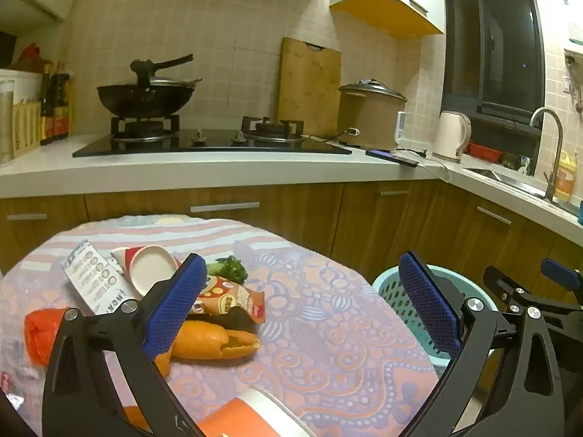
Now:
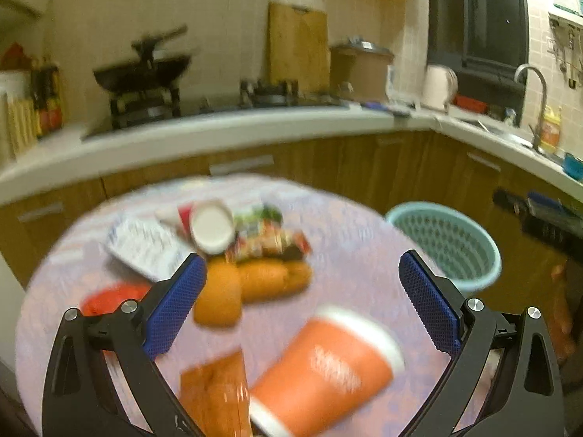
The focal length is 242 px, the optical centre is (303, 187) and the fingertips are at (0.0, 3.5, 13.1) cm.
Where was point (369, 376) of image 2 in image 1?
out of view
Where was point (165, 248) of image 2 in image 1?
[110, 283]
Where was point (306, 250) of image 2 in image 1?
[260, 314]
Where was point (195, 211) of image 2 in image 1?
[139, 254]
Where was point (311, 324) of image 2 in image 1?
[233, 403]
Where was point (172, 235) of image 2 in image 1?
[119, 273]
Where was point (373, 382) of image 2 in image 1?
out of view
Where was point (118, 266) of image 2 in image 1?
[73, 289]
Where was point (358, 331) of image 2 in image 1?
[273, 426]
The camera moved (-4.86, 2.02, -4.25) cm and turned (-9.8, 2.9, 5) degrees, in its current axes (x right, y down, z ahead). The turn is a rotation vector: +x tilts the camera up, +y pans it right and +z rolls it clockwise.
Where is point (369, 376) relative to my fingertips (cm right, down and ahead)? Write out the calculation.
Match in image 1: out of view, so can't triangulate
Estimated depth ≈ 12.5 cm
Right of the camera ≈ 4.6 cm
Down from the camera ≈ 13.1 cm
From the fingertips = (right, down, depth) - fingertips = (4.6, 13.1, 12.5) - (0.0, 3.5, 13.1) = (4.6, 9.6, -0.6) cm
Would the fingertips close on that exact spot? no
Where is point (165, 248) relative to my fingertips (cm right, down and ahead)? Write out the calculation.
Match in image 1: (110, 283)
Lens distortion: too large to triangulate
Estimated depth ≈ 21.5 cm
Right of the camera ≈ -14.2 cm
Down from the camera ≈ 6.2 cm
From the fingertips = (right, down, depth) - fingertips = (-14.2, 6.2, 21.5) - (0.0, 3.5, 13.1) = (-14.2, 2.7, 8.4) cm
Would the fingertips close on that exact spot? no
